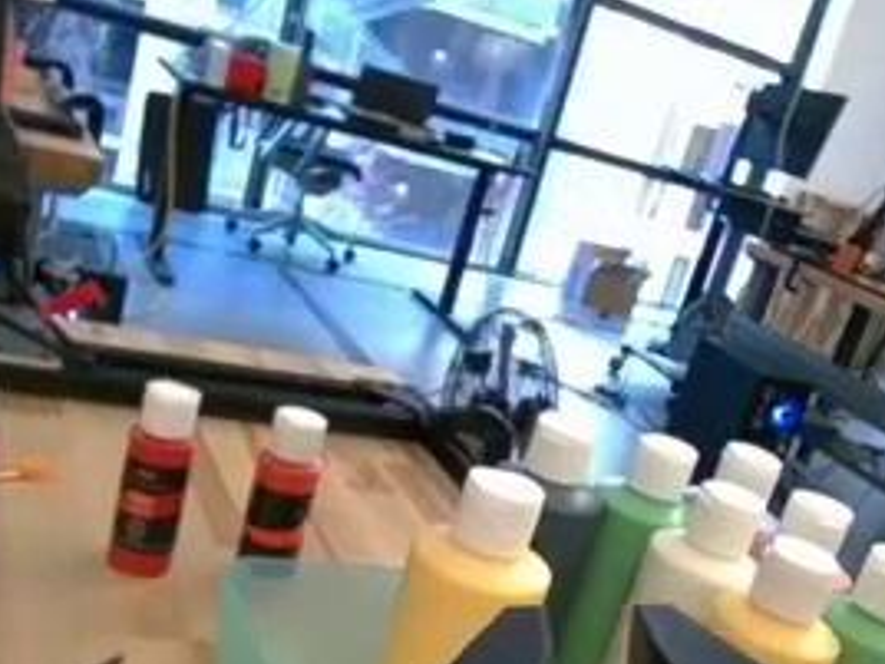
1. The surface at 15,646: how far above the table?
Around 0.0 centimeters.
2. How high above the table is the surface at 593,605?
Around 9.5 centimeters.
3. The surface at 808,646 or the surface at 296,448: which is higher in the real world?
The surface at 808,646.
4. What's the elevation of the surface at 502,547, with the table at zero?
Around 15.0 centimeters.
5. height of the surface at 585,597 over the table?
Around 9.7 centimeters.
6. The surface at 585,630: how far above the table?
Around 8.2 centimeters.
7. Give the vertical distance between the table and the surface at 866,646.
Around 13.8 centimeters.
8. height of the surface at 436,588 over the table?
Around 13.2 centimeters.
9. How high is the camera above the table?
Around 29.8 centimeters.
